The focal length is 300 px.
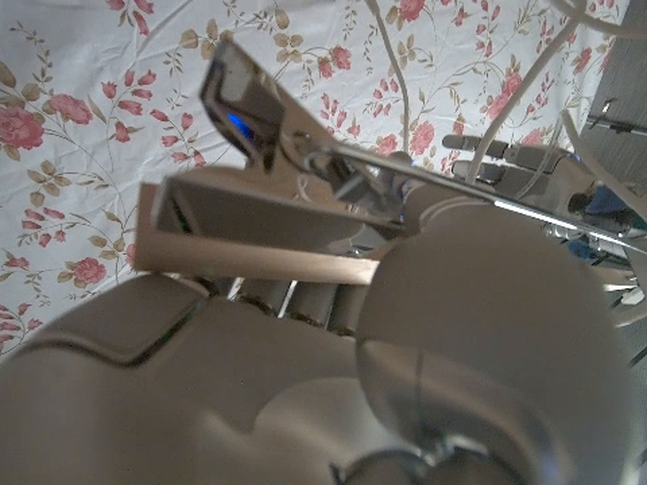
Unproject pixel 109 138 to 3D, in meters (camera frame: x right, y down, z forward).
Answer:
(-0.300, -0.135, 0.416)

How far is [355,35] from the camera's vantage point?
1.609ft

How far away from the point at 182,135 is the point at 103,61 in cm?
11.7

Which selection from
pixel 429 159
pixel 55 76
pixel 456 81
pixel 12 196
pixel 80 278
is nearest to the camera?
pixel 55 76

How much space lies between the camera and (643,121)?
1.489 metres

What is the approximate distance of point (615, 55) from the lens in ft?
4.821

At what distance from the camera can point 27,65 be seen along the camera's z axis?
34.5 cm

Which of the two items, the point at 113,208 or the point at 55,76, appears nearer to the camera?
the point at 55,76

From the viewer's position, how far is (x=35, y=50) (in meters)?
0.342

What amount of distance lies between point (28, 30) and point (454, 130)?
2.333ft

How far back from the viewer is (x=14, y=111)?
358 mm

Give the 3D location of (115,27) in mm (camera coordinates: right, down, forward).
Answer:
(-252, -240, 363)

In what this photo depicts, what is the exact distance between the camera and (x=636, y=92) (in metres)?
1.465

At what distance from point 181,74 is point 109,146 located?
0.138 metres

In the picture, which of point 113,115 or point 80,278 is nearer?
point 113,115

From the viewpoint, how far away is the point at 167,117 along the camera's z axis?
43.5 cm

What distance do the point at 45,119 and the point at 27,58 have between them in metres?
0.062

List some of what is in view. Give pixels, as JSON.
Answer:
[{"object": "stick", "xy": [255, 259]}]
